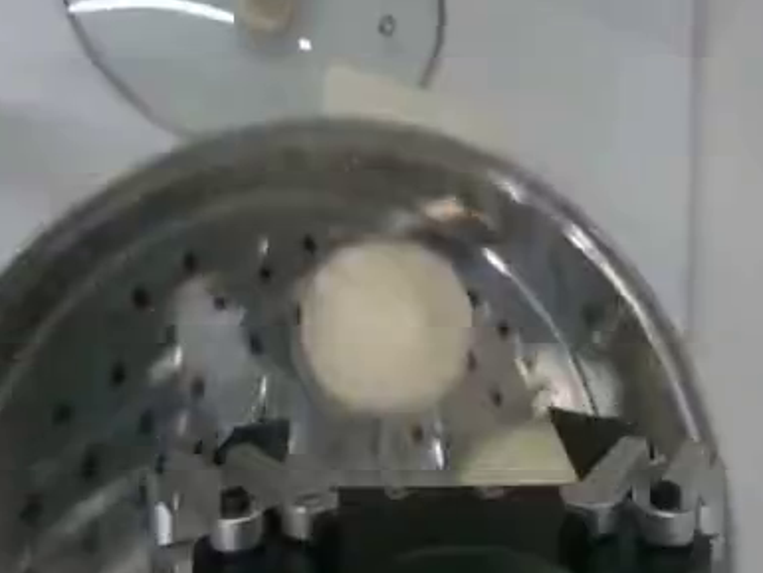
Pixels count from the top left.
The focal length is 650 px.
camera depth of the baozi: 251 mm.
the baozi span across: 71 mm.
